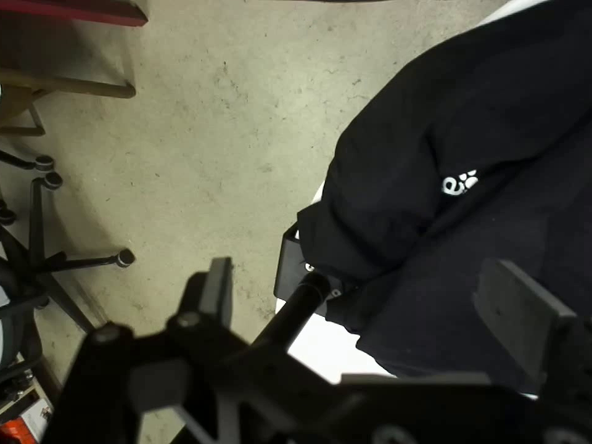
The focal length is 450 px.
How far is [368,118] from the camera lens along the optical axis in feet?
1.17

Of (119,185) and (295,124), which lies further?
(119,185)

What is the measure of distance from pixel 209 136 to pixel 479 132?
1.31m

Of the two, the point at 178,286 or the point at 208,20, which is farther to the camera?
the point at 178,286

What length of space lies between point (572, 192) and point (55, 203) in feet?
6.95

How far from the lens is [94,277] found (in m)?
2.05

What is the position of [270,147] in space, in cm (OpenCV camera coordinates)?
(-8.3, -23.6, 143.0)

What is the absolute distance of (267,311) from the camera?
1689 millimetres

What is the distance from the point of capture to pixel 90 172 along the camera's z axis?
5.961ft

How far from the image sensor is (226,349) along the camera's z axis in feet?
0.34

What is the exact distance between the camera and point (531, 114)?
0.27 metres

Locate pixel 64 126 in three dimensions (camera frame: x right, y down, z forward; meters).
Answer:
(-0.942, -0.388, 1.784)

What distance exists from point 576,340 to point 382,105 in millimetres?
261

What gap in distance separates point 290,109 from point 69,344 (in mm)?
1858

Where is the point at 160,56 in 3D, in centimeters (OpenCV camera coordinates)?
(-45.0, -54.8, 147.1)

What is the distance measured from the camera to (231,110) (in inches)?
56.65

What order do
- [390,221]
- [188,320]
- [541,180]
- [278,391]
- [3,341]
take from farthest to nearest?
[3,341], [390,221], [541,180], [188,320], [278,391]

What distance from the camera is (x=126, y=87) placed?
1542 millimetres

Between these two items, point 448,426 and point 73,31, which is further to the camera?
point 73,31

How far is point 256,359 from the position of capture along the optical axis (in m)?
0.09

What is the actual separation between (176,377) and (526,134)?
9.88 inches

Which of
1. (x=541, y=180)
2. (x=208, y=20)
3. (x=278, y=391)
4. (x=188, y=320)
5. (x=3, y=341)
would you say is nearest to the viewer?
(x=278, y=391)

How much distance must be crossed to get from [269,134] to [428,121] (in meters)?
1.14
